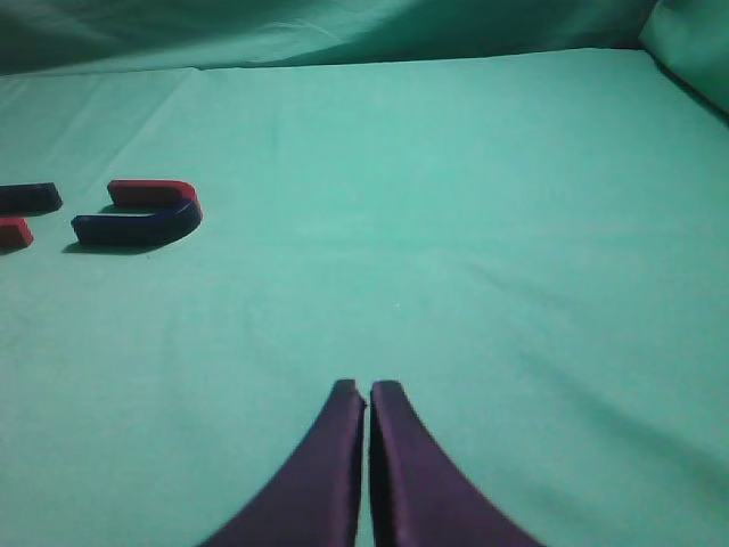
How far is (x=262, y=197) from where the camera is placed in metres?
0.41

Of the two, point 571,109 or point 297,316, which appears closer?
point 297,316

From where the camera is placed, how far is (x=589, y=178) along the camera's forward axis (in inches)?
16.22

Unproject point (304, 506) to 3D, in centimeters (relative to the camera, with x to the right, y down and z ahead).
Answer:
(-0.8, 3.2, 7.0)

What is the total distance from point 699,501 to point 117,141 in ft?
1.56

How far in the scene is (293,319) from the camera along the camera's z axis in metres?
0.32

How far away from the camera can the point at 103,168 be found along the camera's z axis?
454mm

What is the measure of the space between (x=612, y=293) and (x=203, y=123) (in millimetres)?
366

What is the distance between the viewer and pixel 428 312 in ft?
1.04

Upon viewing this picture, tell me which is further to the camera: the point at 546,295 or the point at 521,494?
the point at 546,295

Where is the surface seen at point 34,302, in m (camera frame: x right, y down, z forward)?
(-0.200, 0.030, 0.339)

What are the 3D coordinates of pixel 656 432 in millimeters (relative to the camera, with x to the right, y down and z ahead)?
(133, 83, 259)

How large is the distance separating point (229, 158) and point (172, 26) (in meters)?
0.23

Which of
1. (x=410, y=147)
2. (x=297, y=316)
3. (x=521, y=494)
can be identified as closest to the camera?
(x=521, y=494)

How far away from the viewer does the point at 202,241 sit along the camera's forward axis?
0.38 m

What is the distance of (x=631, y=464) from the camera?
24.5 cm

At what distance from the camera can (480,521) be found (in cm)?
6.8

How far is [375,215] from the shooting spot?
388mm

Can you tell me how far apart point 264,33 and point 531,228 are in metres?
0.38

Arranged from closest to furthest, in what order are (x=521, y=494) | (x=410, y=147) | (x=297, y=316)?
(x=521, y=494) → (x=297, y=316) → (x=410, y=147)

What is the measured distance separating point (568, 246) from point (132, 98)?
1.404 feet

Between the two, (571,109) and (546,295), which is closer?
(546,295)

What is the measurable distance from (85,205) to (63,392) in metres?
0.17
